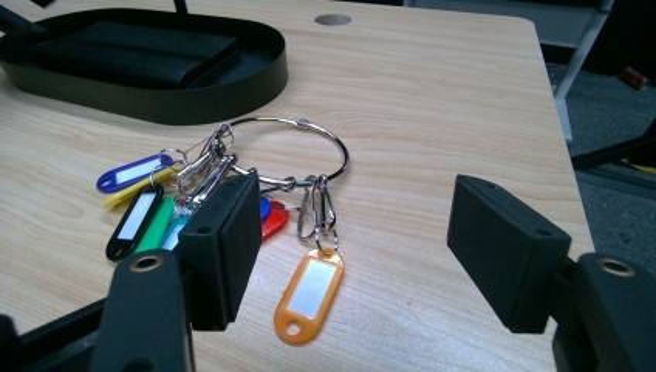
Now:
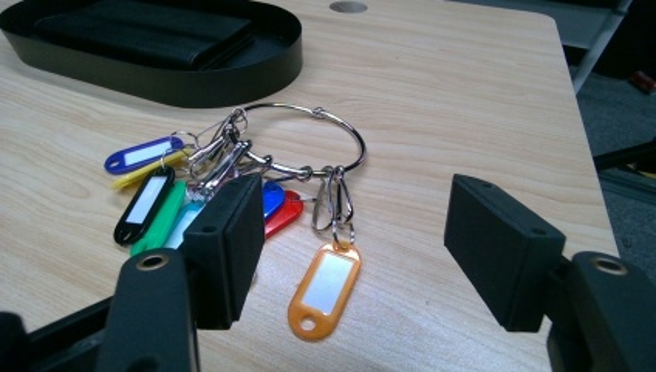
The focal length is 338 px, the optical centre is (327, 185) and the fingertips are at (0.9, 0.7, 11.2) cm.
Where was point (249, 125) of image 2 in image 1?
[235, 139]
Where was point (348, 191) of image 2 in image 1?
[331, 199]
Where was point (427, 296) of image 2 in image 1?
[409, 297]
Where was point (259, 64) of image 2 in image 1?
[245, 79]
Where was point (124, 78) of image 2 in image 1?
[116, 99]
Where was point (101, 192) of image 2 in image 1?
[93, 211]
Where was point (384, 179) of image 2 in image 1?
[367, 185]
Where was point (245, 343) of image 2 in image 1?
[232, 350]
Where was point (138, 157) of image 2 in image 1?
[128, 175]
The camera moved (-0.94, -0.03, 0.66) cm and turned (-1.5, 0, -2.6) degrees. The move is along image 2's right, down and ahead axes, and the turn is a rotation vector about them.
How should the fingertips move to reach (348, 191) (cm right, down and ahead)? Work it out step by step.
Match in image 1: (331, 199)
Lens distortion: small, but the shift is too small to rely on once the turn is undone
Depth ≈ 19.7 cm
Right of the camera = (x - centre x) * depth / focal length = (348 - 327) * 19.7 / 338 = 1.2 cm
Down from the camera = (y - centre y) * depth / focal length = (191 - 185) * 19.7 / 338 = 0.3 cm
Offset = (right, down, depth) - fingertips = (1.2, 0.3, 19.7) - (0.9, 0.7, 11.2) = (0.3, -0.4, 8.5) cm
Between the fingers? no
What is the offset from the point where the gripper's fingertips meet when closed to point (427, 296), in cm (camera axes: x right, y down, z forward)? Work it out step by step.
Match in image 1: (409, 297)
Lens distortion: small
Corrected for the turn = (409, 297) rotated by (1.5, 0, 2.6) degrees = (403, 291)
Shift in x = 403 - 427 = -24 px
Pixels from centre = 403 - 327 = 76 px
Depth = (focal length * move right - pixels from centre * move ahead) / shift = (338 * (-0.94) - 76 * 0.66) / (-24) = (-317.72 - 50.16) / (-24) = -367.88 / (-24) = 15.3 cm
Right of the camera = (x - centre x) * depth / focal length = (427 - 327) * 15.3 / 338 = 4.5 cm
Down from the camera = (y - centre y) * depth / focal length = (296 - 185) * 15.3 / 338 = 5.0 cm
Offset = (right, down, depth) - fingertips = (4.5, 5.0, 15.3) - (0.9, 0.7, 11.2) = (3.6, 4.3, 4.1) cm
Between the fingers? no
